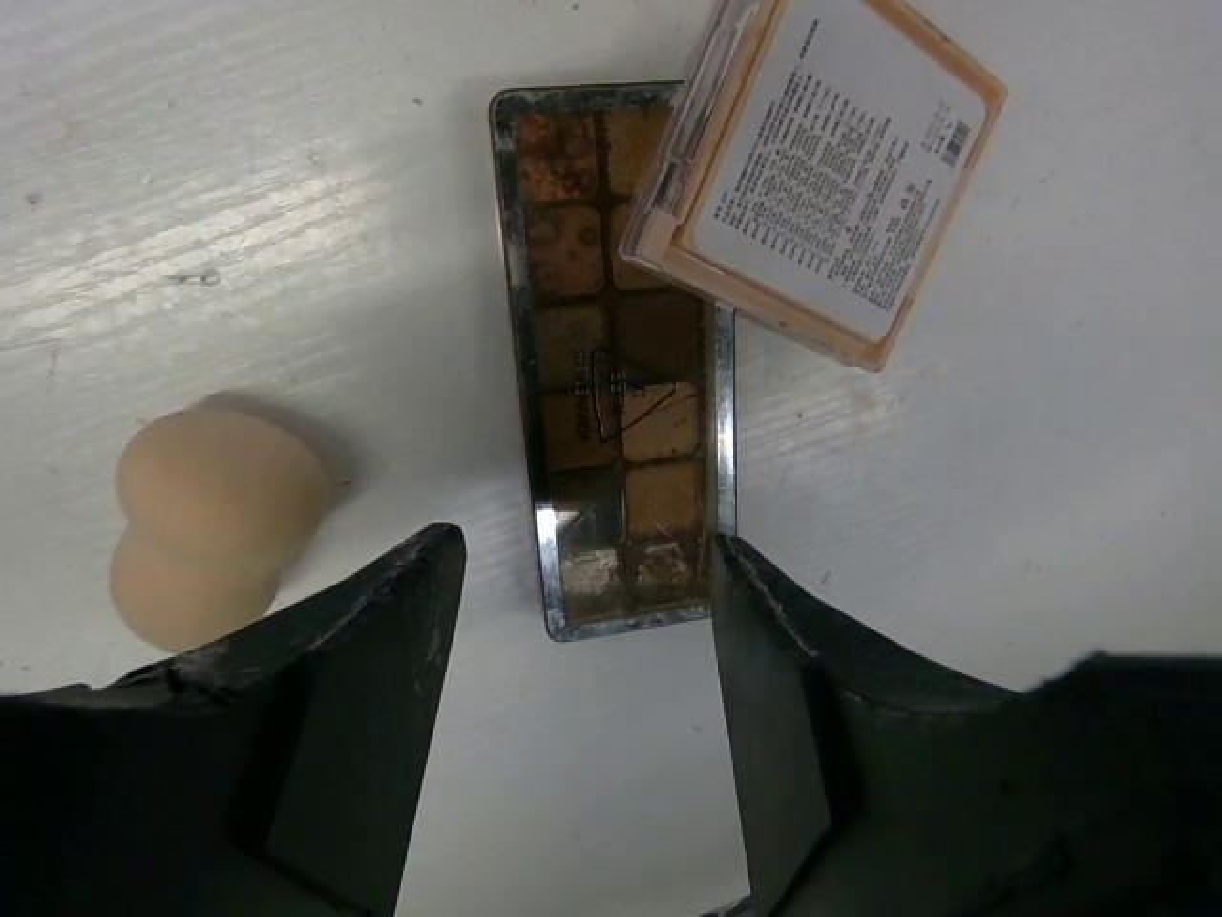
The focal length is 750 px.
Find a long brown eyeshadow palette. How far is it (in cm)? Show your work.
Location: (625, 362)
Edge pixels: (595, 86), (656, 626)
Apparent size = √((656 − 595)² + (626 − 86)²) = 543 px
Physical size ≈ 13.2 cm
Distance = focal length × physical size / apparent size = 750 × 13.2 / 543 = 18.2 cm
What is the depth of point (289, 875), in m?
0.077
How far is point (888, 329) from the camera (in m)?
0.176
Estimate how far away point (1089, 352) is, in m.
0.208
